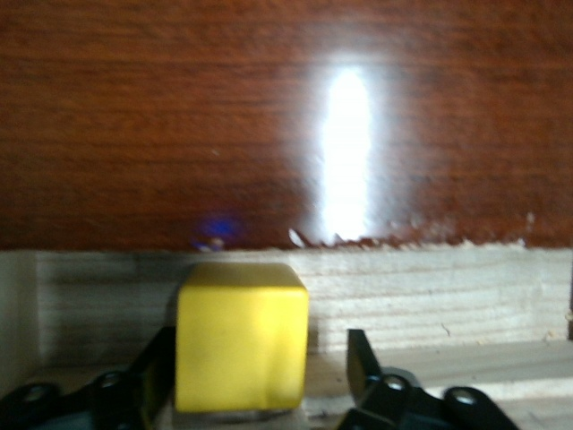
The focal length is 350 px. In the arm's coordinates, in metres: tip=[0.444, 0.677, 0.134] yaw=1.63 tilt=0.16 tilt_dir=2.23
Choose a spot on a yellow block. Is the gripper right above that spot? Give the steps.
Yellow block: pixel (242, 313)
Where the gripper would land: (265, 342)
Offset right in the image ≈ -0.011 m
Offset up in the image ≈ 0.024 m
Image right, in the arm's axes = (cos(yaw), sin(yaw)) = (cos(1.63), sin(1.63)) = (-0.059, 0.998)
Image up, in the arm's axes = (-sin(yaw), cos(yaw)) = (-0.998, -0.059)
Move = offset right · image right + offset up · image up = -0.011 · (-0.059, 0.998) + 0.024 · (-0.998, -0.059) = (-0.023, -0.012) m
Goal = tip + move = (0.444, 0.677) + (-0.023, -0.012) = (0.421, 0.665) m
Length of the move = √((-0.023)² + (-0.012)²) = 0.026 m
Lined up (within 0.02 m)? 0.026 ≥ 0.02, so no
